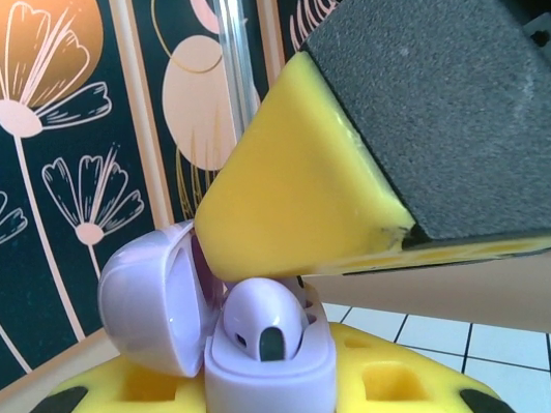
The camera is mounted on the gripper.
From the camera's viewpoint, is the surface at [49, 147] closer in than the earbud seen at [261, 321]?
No.

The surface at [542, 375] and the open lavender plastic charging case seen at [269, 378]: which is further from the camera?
The surface at [542, 375].

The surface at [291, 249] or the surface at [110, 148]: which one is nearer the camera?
The surface at [291, 249].

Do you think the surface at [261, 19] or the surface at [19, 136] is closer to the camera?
The surface at [19, 136].

